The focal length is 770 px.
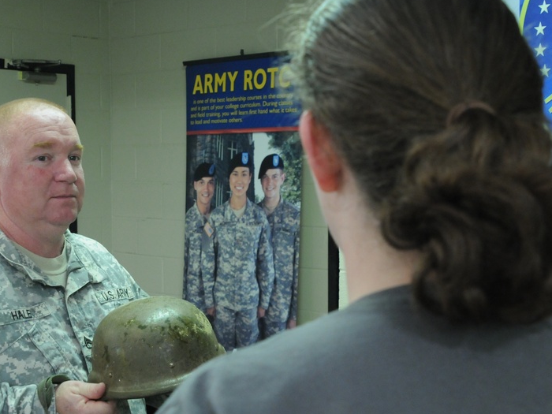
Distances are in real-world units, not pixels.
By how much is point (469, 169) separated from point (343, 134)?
0.13m

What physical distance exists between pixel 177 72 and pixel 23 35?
986 mm

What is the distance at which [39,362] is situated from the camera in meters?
1.98

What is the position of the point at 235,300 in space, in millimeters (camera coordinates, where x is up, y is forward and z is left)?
(-538, 4418, 235)

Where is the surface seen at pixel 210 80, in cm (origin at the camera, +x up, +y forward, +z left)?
(77, 471, 40)

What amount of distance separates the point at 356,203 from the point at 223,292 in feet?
12.5

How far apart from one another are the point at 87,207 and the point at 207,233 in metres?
1.02

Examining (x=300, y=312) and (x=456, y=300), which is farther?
(x=300, y=312)

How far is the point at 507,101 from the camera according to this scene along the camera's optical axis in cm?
73

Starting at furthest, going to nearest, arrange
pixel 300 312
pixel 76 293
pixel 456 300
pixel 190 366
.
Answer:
pixel 300 312, pixel 76 293, pixel 190 366, pixel 456 300

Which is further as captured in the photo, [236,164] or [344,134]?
[236,164]

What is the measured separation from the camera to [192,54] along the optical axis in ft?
16.0

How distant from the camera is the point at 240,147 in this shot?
15.0ft

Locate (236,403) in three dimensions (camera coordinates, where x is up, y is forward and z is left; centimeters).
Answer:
(-17, 67, 3)

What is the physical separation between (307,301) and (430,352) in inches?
147

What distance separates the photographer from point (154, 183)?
5.10 metres

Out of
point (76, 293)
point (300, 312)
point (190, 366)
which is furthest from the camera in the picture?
point (300, 312)

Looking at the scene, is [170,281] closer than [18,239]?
No

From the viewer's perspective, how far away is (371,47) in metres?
0.72

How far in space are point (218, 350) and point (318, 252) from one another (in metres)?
2.38

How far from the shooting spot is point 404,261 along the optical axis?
732 millimetres

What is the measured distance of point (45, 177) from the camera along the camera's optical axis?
2196 mm

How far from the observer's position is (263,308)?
14.3 ft
